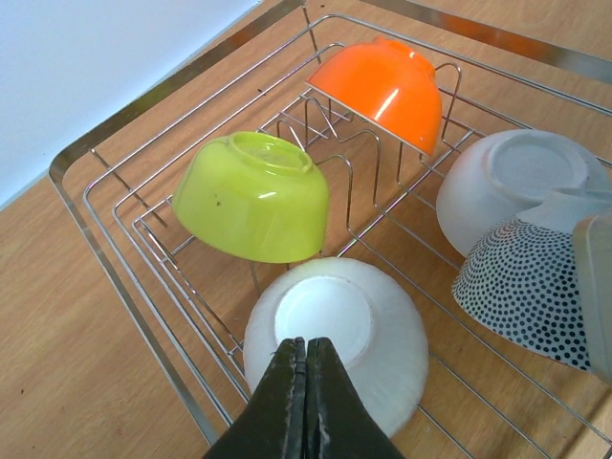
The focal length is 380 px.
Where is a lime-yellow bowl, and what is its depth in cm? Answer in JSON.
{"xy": [251, 196], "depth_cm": 22.7}
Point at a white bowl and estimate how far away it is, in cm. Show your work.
Location: (342, 300)
Edge pixels: (253, 309), (427, 365)
Size in the image = √((427 - 253)² + (365 - 309)²) = 183 px
True size ≈ 10.3 cm
Depth = focal length × true size / size in the image = 380 × 10.3 / 183 = 21.4 cm
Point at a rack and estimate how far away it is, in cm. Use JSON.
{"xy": [173, 281], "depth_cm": 33.7}
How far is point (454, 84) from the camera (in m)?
0.401
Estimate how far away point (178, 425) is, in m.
0.274
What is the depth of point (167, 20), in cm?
52.3
